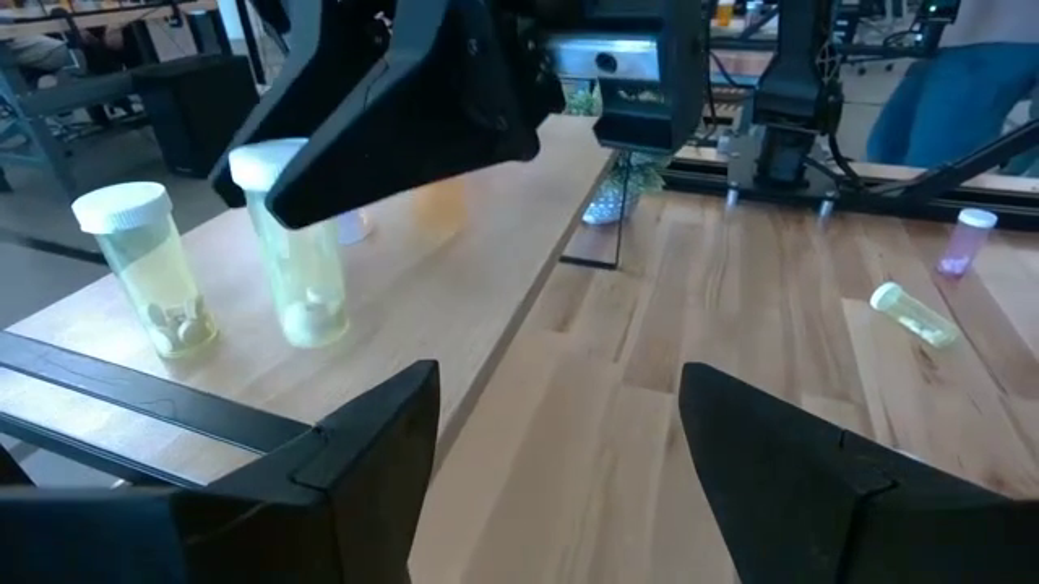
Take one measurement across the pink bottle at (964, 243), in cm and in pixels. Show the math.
True size ≈ 6.5 cm
Endpoints: (949, 275), (982, 209)
Size in the image = √((982 - 949)² + (275 - 209)²) = 74 px
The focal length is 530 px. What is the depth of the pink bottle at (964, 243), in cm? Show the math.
Depth = focal length · true size / size in the image = 530 · 6.5 / 74 = 46.6 cm
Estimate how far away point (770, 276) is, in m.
0.513
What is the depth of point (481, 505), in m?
0.312
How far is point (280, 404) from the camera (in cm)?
18.0
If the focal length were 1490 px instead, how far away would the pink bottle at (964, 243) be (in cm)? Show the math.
Depth = focal length · true size / size in the image = 1490 · 6.5 / 74 = 130.9 cm
